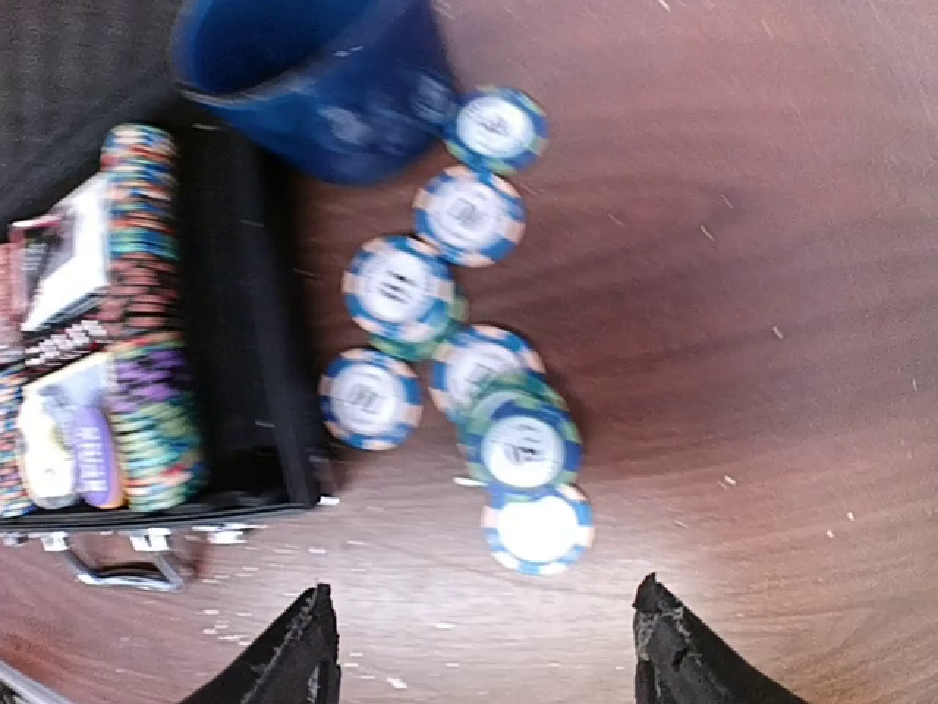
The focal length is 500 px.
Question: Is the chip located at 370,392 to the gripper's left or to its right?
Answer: Pretty sure it's left.

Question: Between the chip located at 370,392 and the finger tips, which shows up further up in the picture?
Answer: The chip located at 370,392 is further up in the picture.

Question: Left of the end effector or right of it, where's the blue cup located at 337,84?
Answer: Left, as far as I can tell.

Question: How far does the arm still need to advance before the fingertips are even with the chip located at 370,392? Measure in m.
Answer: Approximately 0.106 meters.

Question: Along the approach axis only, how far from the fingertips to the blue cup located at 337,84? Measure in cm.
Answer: 8.2 centimeters ahead.

